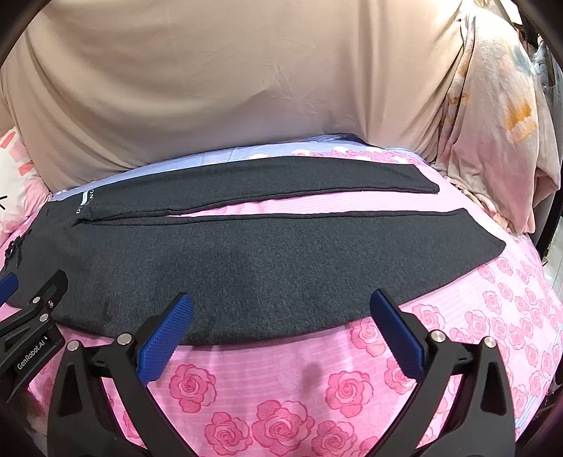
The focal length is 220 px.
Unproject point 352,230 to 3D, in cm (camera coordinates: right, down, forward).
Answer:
(8.1, 0.1, 23.5)

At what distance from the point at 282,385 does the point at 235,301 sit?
78 mm

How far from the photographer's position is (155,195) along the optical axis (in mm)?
297

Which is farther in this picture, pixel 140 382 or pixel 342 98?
pixel 342 98

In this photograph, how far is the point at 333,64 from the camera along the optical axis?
35.5 cm

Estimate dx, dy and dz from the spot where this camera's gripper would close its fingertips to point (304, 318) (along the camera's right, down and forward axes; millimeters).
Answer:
(17, 31, 24)

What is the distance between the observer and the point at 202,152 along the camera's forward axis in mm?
472

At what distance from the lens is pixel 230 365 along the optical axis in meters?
0.126

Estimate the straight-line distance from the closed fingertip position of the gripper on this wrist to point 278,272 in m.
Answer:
0.061

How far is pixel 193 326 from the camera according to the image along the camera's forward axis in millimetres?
146

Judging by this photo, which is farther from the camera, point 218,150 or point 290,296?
point 218,150

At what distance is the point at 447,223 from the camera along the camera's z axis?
24.0 centimetres

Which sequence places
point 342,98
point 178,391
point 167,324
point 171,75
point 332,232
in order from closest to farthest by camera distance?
1. point 167,324
2. point 178,391
3. point 332,232
4. point 171,75
5. point 342,98

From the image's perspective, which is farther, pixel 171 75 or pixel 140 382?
pixel 171 75

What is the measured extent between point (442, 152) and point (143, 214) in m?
0.712

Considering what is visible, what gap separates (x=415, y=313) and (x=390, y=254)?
0.069 meters

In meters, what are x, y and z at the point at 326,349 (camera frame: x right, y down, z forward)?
(0.032, 0.086, 0.135)

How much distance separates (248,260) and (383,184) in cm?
25.6

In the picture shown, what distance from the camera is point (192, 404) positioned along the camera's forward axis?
0.319 feet

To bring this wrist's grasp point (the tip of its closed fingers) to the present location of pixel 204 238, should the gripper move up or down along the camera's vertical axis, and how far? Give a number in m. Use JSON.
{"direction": "up", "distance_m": 0.026}

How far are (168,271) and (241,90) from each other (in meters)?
0.354

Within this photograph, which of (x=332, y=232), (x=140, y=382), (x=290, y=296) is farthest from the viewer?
(x=332, y=232)

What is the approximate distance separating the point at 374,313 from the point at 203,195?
10.68 inches

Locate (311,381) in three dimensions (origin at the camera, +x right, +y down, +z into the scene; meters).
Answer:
(0.020, 0.101, 0.116)

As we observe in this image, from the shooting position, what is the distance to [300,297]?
0.168 m

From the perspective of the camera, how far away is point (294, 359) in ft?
0.426

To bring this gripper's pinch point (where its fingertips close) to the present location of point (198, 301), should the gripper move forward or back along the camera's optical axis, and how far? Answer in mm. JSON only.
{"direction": "forward", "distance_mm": 36}
